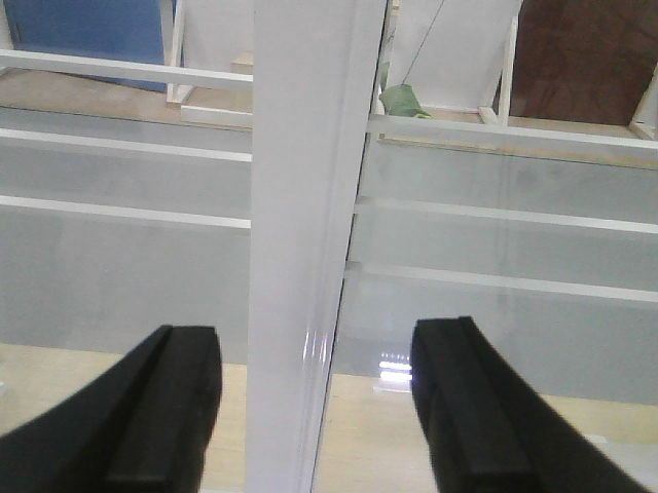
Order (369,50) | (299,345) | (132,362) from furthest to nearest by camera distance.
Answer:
(299,345)
(369,50)
(132,362)

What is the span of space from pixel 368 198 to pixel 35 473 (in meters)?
0.353

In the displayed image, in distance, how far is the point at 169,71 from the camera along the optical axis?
0.375 m

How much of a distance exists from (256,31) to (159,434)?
275 mm

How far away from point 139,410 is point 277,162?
0.916 ft

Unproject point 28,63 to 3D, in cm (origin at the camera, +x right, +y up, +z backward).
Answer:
(-20.4, 11.4, -35.7)

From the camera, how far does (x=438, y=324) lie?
0.357ft

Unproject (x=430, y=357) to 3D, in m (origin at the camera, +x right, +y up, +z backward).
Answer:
(0.021, -0.026, -0.099)

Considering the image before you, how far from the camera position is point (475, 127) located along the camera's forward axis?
1.253ft

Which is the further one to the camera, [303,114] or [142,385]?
[303,114]

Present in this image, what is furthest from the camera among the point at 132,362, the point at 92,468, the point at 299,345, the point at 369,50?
the point at 299,345

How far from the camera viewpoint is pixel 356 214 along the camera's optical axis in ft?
1.312

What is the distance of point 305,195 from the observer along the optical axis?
0.369 metres

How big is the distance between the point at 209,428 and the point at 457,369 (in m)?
0.053

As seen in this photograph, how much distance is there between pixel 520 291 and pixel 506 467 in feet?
1.361

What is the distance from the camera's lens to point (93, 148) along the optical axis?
404 millimetres

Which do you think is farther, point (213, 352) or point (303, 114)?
point (303, 114)

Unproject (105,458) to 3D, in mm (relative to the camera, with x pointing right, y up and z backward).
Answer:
(-32, -34, -76)

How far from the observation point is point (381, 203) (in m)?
0.418

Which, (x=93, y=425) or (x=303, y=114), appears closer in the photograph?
(x=93, y=425)

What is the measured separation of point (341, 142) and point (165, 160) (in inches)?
6.24

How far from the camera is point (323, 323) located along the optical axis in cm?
43.8

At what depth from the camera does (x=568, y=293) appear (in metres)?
0.442
